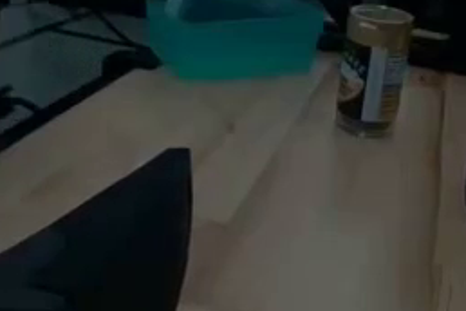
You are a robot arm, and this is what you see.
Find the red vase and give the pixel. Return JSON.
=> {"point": null}
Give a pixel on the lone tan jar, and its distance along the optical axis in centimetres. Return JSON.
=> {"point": [376, 69], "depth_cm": 52.1}
